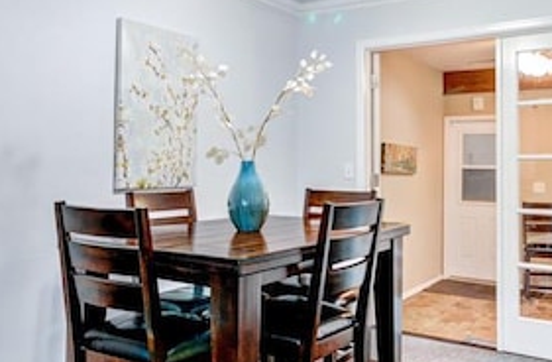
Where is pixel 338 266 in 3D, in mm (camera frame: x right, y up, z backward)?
(216, -296, -2108)

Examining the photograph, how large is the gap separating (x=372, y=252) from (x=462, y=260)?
4346 mm

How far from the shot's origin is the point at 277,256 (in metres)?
1.89

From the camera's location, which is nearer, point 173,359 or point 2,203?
point 173,359

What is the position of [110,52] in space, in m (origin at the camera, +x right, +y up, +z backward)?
(-0.83, 0.65, -2.97)

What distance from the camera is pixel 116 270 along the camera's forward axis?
1804 mm

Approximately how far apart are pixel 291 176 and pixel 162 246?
2443 mm

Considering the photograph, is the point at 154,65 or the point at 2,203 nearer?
the point at 2,203

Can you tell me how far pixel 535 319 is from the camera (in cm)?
366

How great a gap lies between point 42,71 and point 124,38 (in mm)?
513

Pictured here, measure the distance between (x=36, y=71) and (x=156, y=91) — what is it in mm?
706

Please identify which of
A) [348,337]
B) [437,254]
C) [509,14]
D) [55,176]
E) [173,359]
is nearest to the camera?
[173,359]

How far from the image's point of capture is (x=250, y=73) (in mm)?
3954

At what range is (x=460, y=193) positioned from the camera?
20.7 ft

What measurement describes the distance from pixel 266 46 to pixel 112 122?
58.9 inches

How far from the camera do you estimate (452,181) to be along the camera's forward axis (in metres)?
6.32

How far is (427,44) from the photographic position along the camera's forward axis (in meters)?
3.92

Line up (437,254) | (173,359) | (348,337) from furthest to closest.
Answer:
1. (437,254)
2. (348,337)
3. (173,359)

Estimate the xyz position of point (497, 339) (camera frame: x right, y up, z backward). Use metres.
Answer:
(1.37, -0.98, -3.79)

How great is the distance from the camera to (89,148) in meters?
2.87

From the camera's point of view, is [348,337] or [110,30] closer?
[348,337]

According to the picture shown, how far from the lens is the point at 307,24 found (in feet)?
14.4

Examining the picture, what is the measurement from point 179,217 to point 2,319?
34.6 inches
